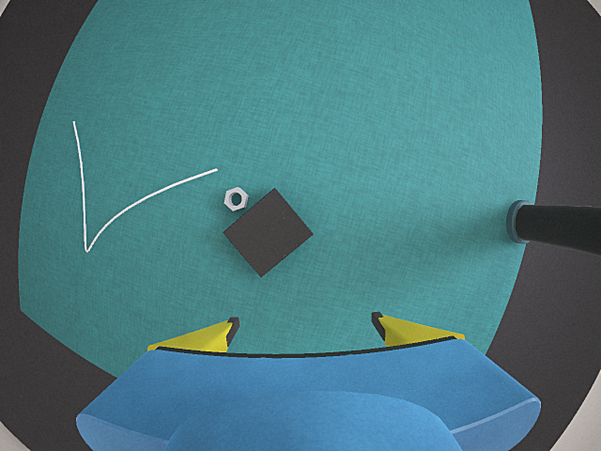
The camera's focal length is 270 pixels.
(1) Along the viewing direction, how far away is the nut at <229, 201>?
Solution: 39.5cm
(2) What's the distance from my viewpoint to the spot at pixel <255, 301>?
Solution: 42.0cm
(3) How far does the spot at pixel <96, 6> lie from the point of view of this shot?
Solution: 36.3cm
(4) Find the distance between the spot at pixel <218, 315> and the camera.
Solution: 42.0cm
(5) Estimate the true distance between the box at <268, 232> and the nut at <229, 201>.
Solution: 7.7cm
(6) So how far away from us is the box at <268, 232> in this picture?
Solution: 38.5cm
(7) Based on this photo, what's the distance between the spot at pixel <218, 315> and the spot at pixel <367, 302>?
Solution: 25.3cm
